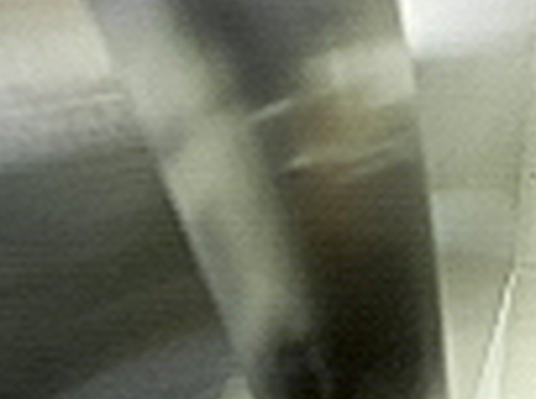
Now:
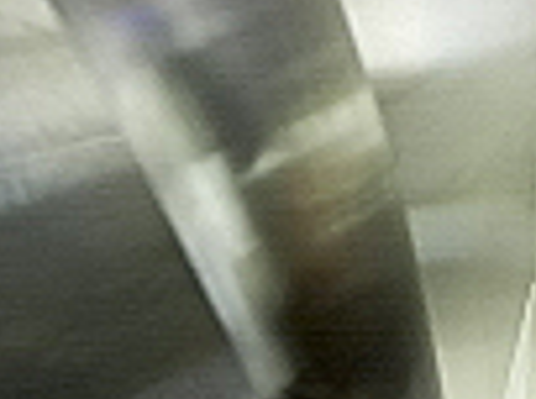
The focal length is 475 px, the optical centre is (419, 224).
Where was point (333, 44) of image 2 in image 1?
moved
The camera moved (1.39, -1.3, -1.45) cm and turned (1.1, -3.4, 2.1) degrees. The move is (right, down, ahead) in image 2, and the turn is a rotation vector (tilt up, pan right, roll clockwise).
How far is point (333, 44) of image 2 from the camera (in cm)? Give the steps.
Same point in image 1: it moved, so can't triangulate
Depth ≈ 8.2 cm
